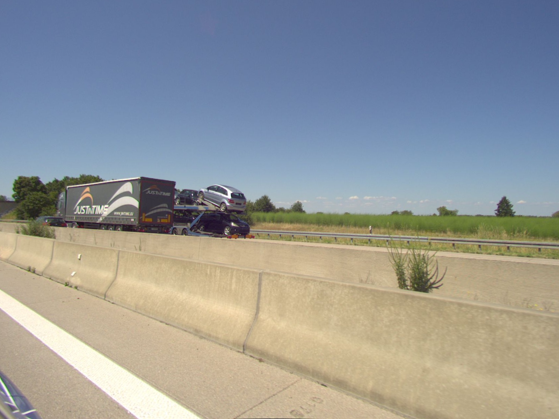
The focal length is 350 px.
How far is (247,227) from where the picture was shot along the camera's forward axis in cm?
2292

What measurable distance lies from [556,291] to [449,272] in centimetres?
111

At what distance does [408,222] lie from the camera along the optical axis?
32215 millimetres

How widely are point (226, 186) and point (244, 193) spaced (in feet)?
6.27

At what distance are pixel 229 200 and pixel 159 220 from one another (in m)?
4.85

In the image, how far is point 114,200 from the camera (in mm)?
24650

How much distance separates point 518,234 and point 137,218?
27.1 meters

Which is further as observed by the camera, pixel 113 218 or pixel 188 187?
pixel 113 218

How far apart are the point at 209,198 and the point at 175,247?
676 inches

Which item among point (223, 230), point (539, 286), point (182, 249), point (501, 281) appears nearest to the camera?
point (539, 286)

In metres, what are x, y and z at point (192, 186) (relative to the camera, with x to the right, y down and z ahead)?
(-5.73, -1.45, 22.81)

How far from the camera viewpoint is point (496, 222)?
107 feet

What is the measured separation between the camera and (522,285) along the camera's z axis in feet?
13.4

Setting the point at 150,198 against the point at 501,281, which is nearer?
the point at 501,281

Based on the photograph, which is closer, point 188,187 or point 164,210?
point 164,210

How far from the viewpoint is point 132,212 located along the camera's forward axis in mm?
23075

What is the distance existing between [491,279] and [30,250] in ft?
35.6

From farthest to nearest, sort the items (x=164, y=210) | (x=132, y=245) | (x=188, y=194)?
(x=188, y=194), (x=164, y=210), (x=132, y=245)

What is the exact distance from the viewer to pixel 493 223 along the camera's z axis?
32.5 meters

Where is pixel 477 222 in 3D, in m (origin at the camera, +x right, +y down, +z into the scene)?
(15.97, 1.04, 28.35)

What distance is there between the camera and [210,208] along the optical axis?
81.2 feet

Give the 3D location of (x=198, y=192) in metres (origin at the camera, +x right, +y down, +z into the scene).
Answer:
(-5.33, -1.08, 22.90)

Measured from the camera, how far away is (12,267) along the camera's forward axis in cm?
978
